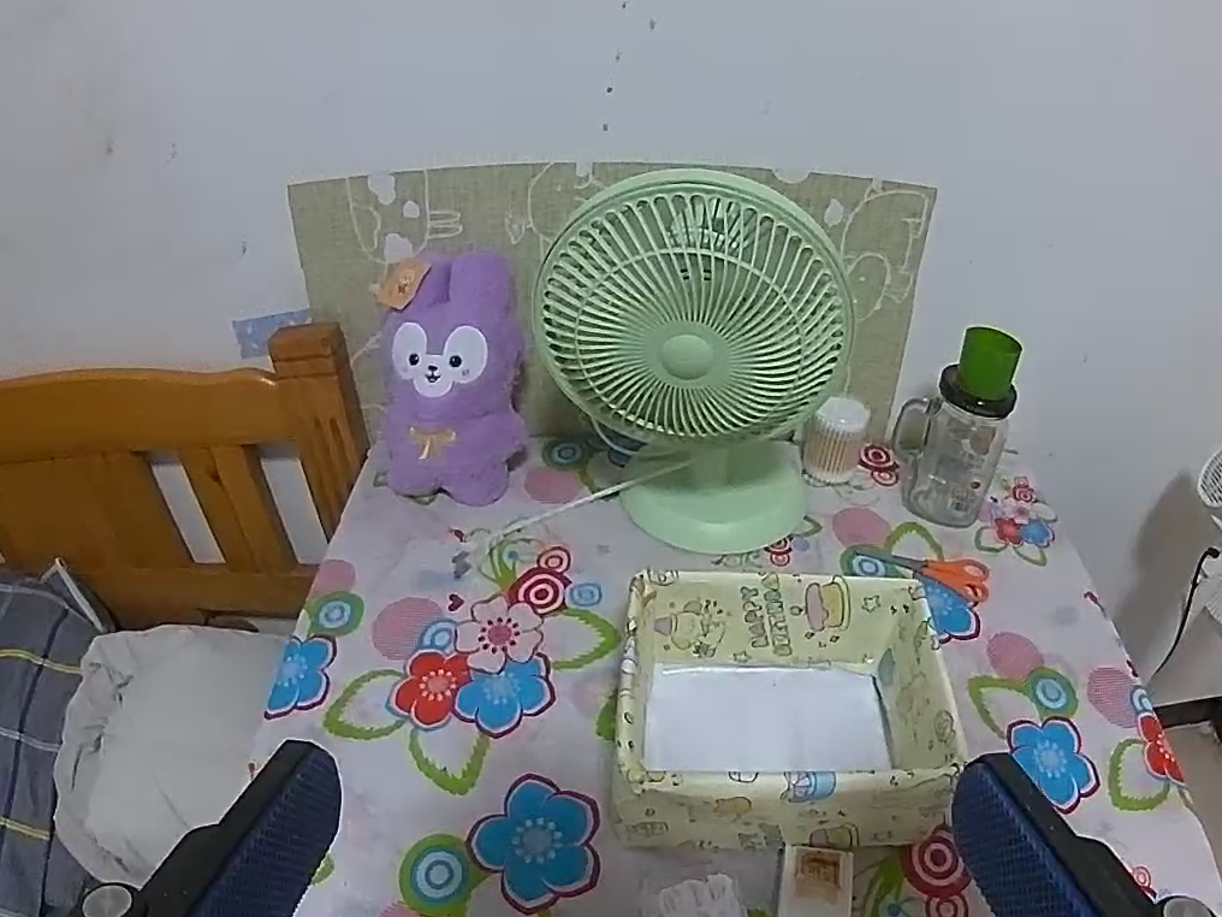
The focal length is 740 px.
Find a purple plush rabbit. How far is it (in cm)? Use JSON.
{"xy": [449, 394], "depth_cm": 61.9}
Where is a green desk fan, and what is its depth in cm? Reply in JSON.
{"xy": [692, 356], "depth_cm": 46.4}
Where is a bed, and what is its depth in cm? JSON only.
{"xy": [93, 489], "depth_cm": 74.8}
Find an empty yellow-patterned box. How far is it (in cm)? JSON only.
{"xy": [792, 786], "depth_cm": 36.6}
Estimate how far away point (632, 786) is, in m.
0.369
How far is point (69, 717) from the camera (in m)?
0.645
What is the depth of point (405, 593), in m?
0.596
